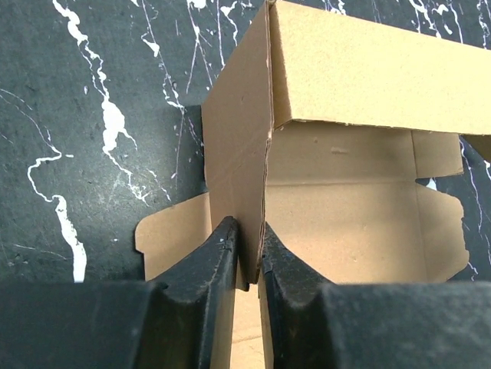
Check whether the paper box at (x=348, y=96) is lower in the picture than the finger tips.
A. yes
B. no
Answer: B. no
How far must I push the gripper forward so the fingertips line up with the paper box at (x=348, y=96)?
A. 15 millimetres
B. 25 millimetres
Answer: B. 25 millimetres
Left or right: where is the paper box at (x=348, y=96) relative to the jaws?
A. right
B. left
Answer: A. right
